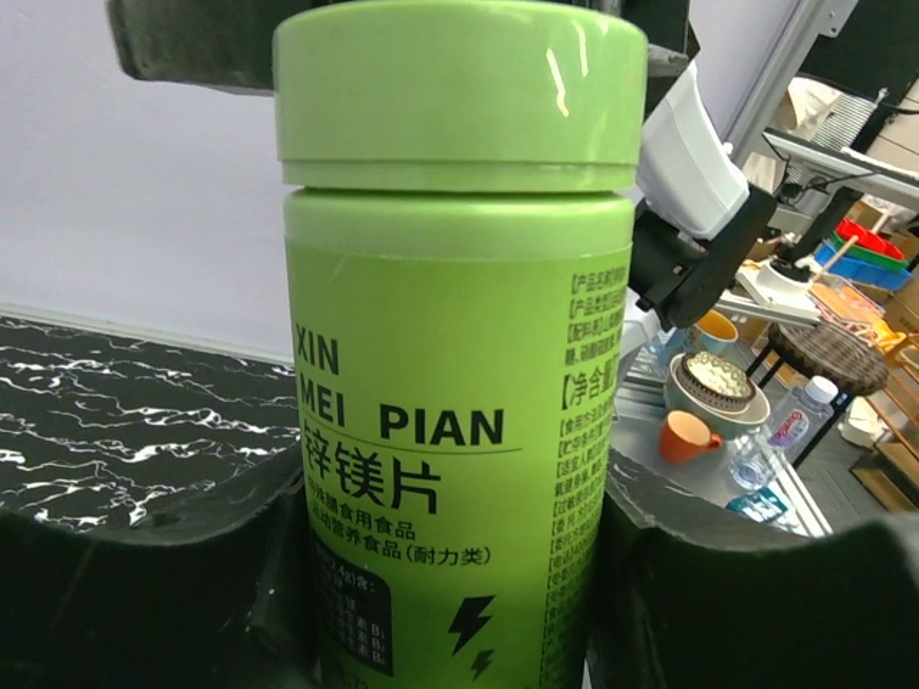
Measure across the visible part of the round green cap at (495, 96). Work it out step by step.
Real span ≈ 4.7 cm
Opposite edges: (276, 96), (644, 96)
Apparent span = 644 − 276 = 368 px
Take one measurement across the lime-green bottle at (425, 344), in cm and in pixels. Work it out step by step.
Real span ≈ 4.5 cm
Opposite edges: (295, 344), (618, 344)
Apparent span = 618 − 295 = 323 px
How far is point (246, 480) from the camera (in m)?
0.101
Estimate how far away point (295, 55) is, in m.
0.065
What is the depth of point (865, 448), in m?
2.481
